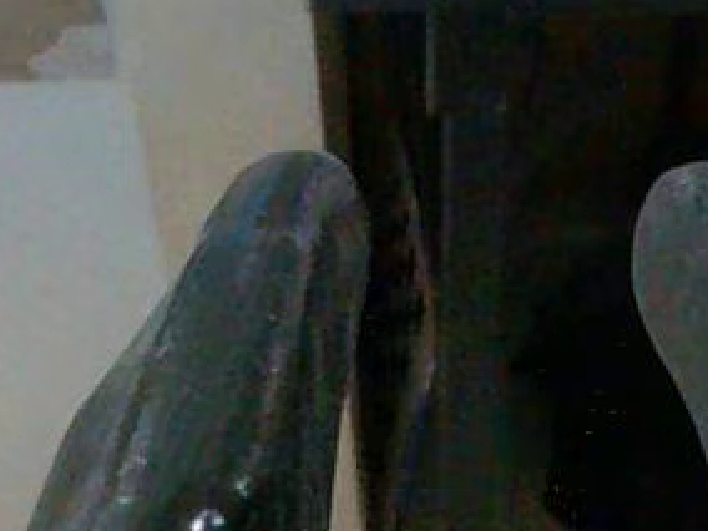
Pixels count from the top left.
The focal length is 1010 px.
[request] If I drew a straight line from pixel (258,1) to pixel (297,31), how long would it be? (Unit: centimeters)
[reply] About 2.3 cm.
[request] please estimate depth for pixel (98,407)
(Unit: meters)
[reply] About 0.068 m.
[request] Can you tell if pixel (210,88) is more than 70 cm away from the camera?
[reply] Nope.
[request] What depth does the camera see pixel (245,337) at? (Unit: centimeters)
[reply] About 6.9 cm.
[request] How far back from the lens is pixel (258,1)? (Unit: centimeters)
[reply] About 46.5 cm.
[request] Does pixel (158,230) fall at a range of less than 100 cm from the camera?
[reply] Yep.
